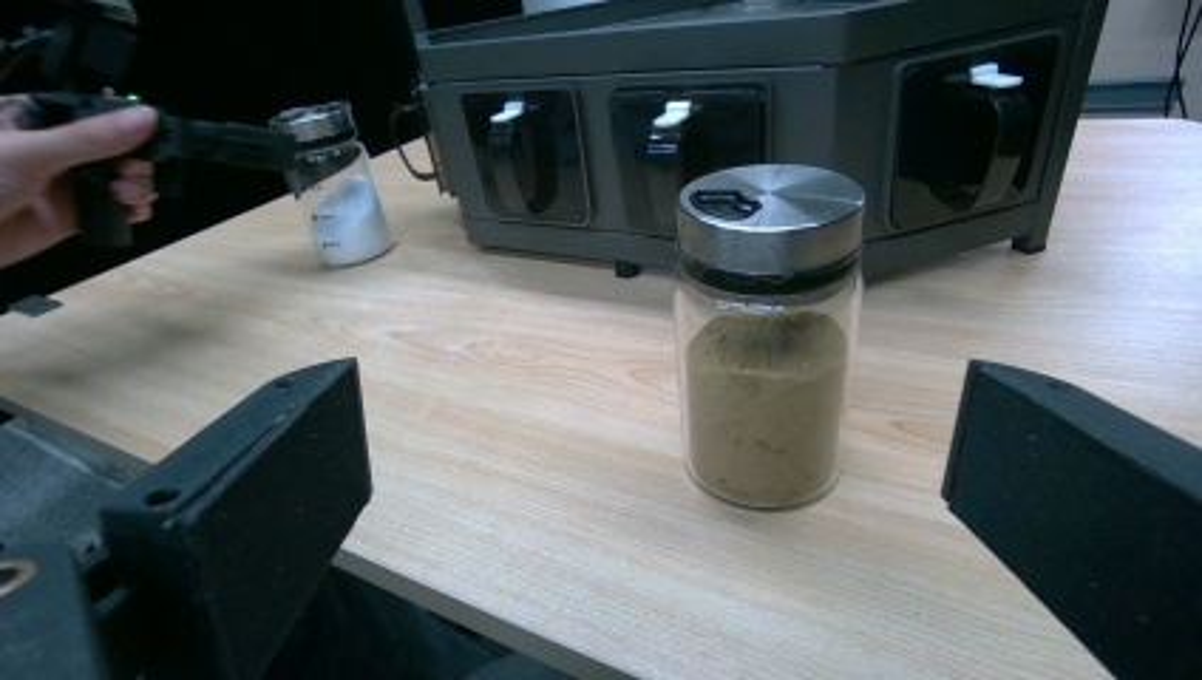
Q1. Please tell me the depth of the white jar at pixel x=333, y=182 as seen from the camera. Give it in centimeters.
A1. 42.4 centimeters, roughly.

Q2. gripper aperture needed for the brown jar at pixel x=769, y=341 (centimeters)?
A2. The brown jar at pixel x=769, y=341: about 5.4 centimeters.

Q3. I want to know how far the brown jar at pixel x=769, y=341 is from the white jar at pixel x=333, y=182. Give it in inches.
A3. Just about 14.0 inches.

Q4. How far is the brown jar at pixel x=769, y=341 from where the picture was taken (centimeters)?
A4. The brown jar at pixel x=769, y=341 sits about 17.8 centimeters away.

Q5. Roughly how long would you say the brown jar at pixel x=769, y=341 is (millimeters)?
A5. 112 millimeters, roughly.

